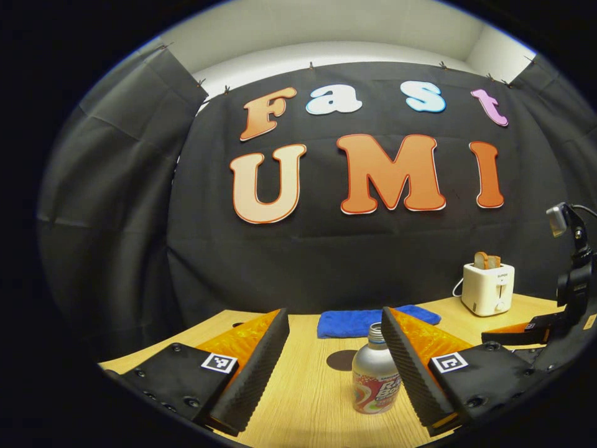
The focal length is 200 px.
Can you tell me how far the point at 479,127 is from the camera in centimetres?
48.2

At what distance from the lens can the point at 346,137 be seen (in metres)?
0.638

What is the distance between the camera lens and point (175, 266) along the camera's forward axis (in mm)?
677

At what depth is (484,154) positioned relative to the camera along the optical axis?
1.555 ft

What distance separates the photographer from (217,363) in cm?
6.4

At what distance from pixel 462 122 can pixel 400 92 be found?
317 mm

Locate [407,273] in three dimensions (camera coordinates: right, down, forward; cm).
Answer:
(35.2, 18.7, 56.4)

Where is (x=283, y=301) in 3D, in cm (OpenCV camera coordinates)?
(-6.0, 30.1, 63.9)

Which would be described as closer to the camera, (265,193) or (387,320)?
(387,320)

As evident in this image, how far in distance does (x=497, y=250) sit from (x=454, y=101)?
77.2cm

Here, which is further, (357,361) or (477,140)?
(477,140)

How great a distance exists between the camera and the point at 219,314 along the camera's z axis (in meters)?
0.632

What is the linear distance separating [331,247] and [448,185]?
1.535 feet

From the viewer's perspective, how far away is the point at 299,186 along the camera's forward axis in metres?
0.658

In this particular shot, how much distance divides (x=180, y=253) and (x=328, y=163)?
2.259 feet

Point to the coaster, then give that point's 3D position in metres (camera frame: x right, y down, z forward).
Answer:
(341, 359), at (0.074, 0.318, 0.315)

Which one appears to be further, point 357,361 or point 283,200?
point 283,200

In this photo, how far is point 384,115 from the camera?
62.5cm

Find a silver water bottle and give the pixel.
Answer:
(373, 379)
